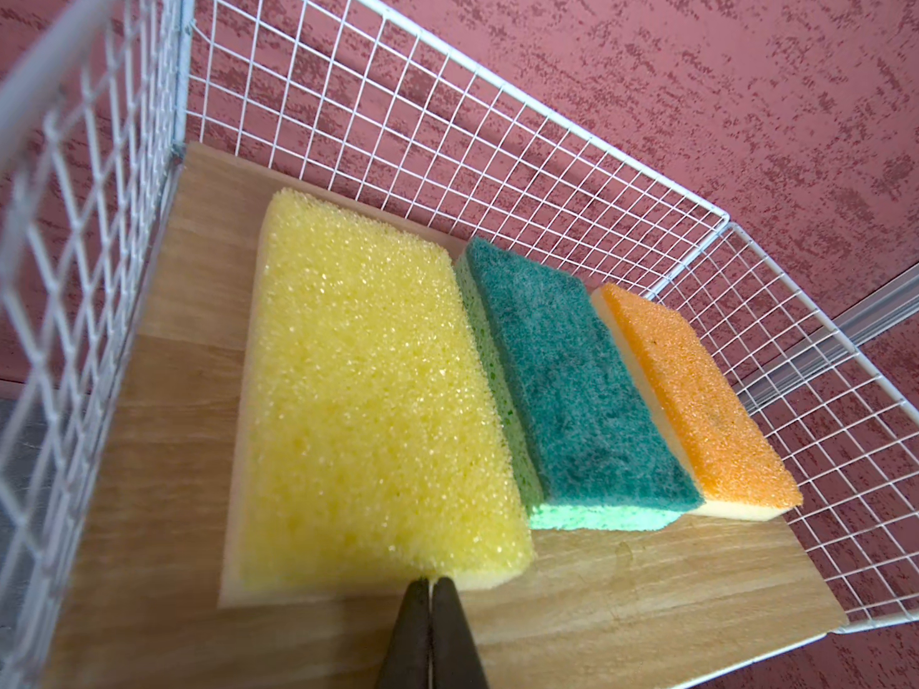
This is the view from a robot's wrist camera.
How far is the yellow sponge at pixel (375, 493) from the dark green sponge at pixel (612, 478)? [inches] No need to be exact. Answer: 3 inches
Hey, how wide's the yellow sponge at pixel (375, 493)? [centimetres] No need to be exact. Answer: 7 centimetres
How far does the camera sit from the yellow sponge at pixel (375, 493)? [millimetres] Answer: 96 millimetres
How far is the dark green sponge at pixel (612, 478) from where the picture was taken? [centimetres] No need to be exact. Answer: 13 centimetres
